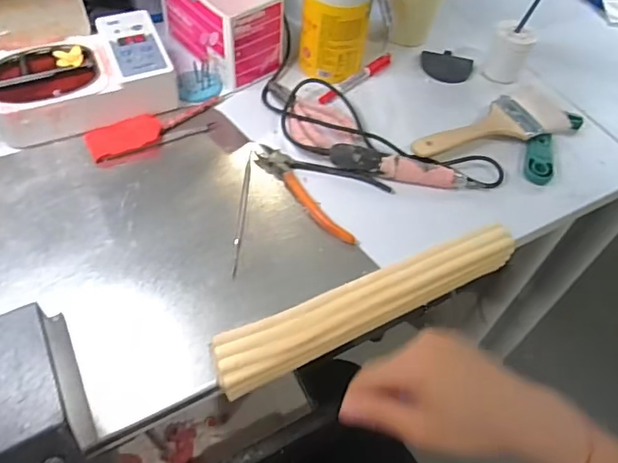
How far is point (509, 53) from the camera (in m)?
0.65
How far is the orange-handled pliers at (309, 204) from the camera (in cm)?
53.9
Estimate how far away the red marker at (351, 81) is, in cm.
66.2
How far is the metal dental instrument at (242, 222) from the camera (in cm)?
52.0
